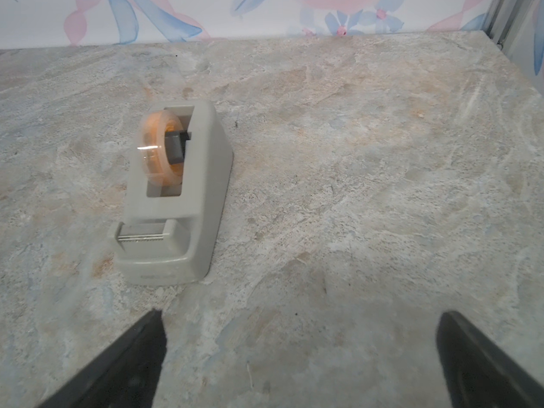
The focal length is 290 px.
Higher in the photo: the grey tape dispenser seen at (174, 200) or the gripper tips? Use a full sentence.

The grey tape dispenser seen at (174, 200) is higher in the photo.

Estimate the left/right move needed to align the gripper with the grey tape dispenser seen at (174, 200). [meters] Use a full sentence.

The TCP must translate sideways to align with the grey tape dispenser seen at (174, 200), by 0.087 meters to the left.

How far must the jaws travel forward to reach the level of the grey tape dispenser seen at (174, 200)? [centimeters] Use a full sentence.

Along the gripper's pointing direction, the grey tape dispenser seen at (174, 200) lies ahead of the fingertips by 9.5 centimeters.

